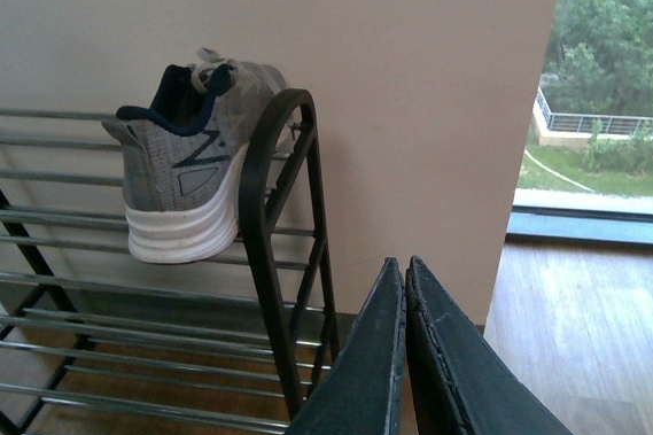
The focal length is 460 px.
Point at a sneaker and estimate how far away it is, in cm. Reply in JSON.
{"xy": [185, 145], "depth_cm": 29.7}
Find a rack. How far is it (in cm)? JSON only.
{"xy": [149, 374], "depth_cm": 79.4}
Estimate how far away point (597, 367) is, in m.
0.81
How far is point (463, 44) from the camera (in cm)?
47.1
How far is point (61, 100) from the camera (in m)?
0.56
